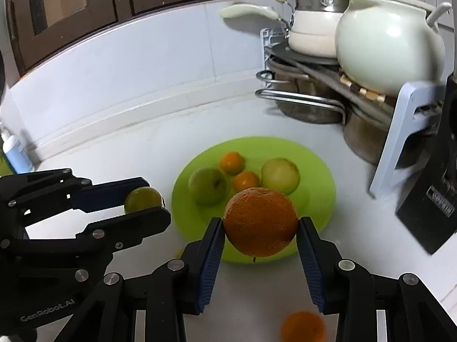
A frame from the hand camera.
Input: In a depth map where nearer surfaces are rendered brighter, which of the small orange at (304, 334) or the small green fruit at (207, 184) would appear darker?
Output: the small green fruit
Input: To bring the camera into contact with one of the small green fruit at (207, 184) or the small orange at (304, 334), which needs less travel?
Output: the small orange
Input: If the black knife block at (443, 197) started tipping sideways toward the small orange at (304, 334), which side of the black knife block at (443, 197), right or left as the camera sees it, would need a brace?
Output: left
Input: Of the large orange at (260, 218) and the black knife block at (443, 197), how many sit further left in the photo than the black knife block at (443, 197): one or none?
Output: one
Input: Which side edge of the image is the small orange at (304, 334) not close to, left or right?
Output: left
